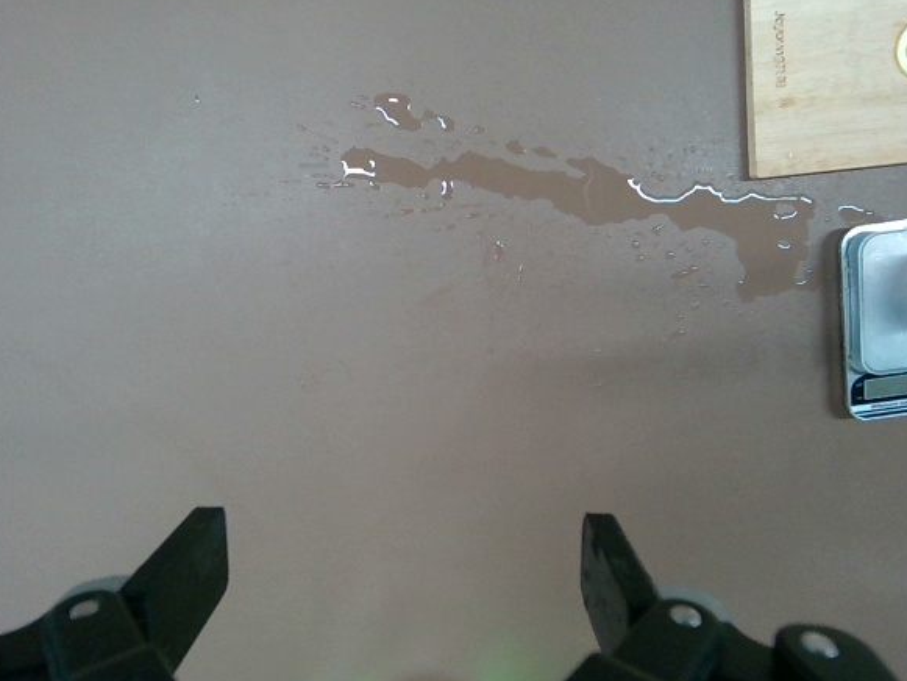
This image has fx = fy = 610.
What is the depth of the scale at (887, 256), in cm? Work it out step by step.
Real size ≈ 20.2 cm
Opposite edges: (889, 222), (889, 416)
Size in pixels = 416 - 222 = 194 px
Depth = focal length * real size / size in pixels = 610 * 20.2 / 194 = 63.5 cm
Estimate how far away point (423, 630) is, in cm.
69.0
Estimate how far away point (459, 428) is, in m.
0.654
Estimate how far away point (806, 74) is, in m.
0.581
